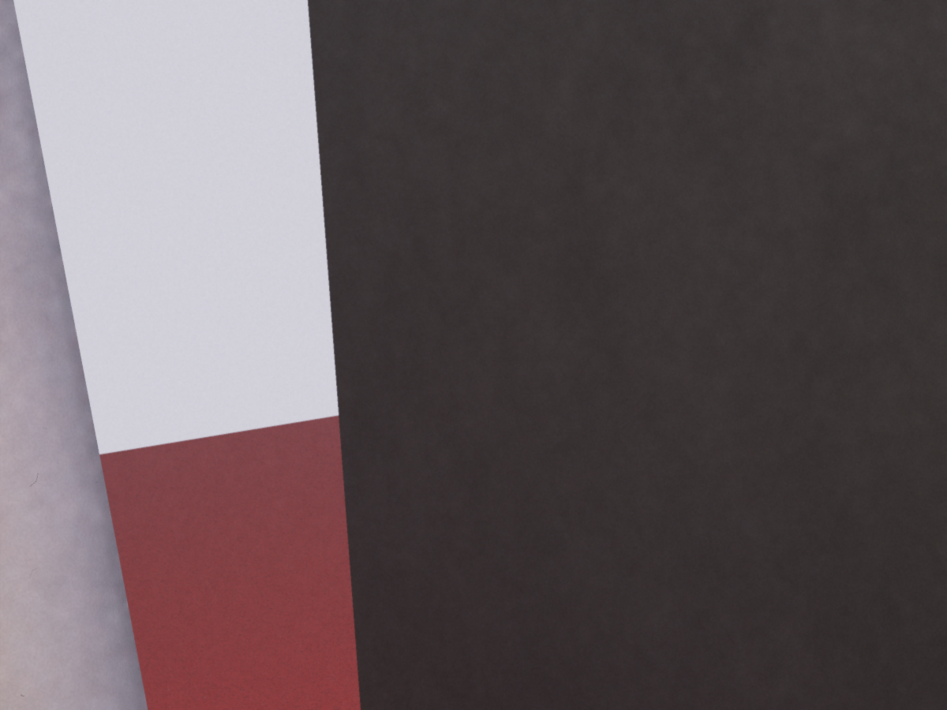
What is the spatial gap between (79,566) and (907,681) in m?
0.314

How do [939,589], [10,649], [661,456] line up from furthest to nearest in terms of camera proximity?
[661,456] → [939,589] → [10,649]

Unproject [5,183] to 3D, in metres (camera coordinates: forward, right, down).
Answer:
(0.478, -0.109, -0.040)

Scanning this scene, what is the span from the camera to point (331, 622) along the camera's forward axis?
3827mm

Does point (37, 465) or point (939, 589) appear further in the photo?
point (939, 589)

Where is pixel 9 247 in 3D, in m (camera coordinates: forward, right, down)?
(0.477, -0.108, -0.025)

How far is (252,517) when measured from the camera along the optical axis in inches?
182.28

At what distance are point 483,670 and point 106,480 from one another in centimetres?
419.3

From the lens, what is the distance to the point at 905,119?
2.114ft

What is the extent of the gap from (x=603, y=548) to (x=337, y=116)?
0.299 meters

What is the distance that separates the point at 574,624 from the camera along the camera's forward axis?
88.8 cm

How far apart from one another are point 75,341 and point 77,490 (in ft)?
0.122

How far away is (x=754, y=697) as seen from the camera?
76.8cm

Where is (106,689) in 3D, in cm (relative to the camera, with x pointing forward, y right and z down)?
(49.1, -8.8, 8.0)

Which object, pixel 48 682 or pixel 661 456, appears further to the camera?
pixel 661 456

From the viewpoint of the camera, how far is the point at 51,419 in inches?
19.04

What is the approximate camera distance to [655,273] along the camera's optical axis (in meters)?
0.789

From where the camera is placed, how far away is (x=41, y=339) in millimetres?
483

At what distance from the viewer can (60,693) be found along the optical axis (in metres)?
0.482

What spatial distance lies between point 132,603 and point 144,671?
424 millimetres

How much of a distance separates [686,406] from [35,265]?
35.3 centimetres

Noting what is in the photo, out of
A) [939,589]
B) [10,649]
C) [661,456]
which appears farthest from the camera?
[661,456]
